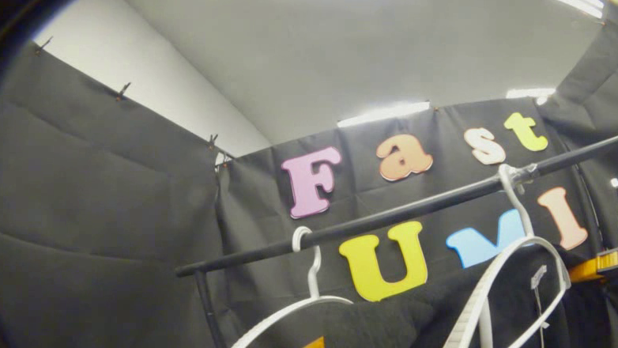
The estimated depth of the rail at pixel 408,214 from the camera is 23.8 centimetres.
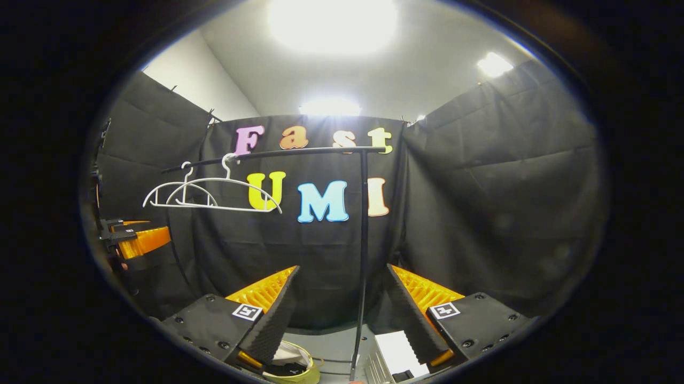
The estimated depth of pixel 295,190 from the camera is 111.1 centimetres.
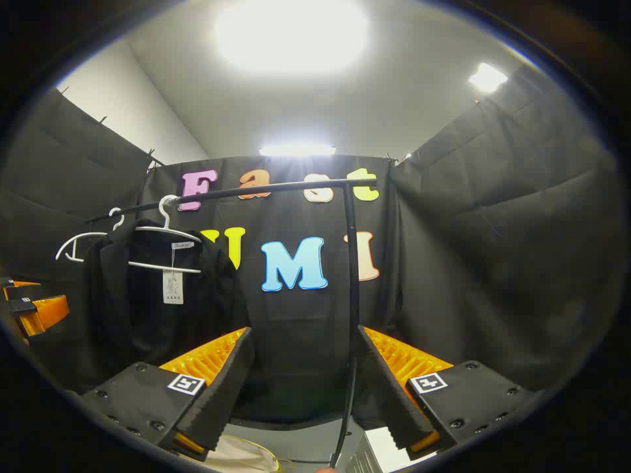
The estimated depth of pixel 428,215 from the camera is 91.5 centimetres.
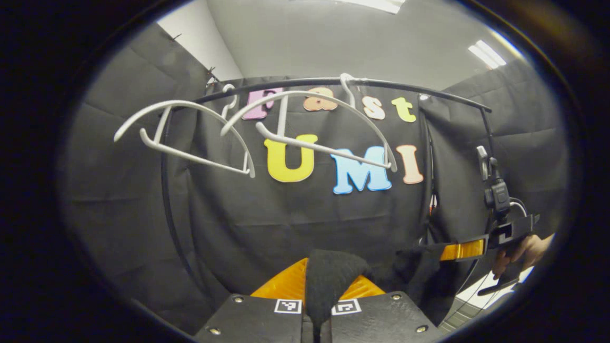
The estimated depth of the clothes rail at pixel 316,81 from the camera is 29.0 centimetres.
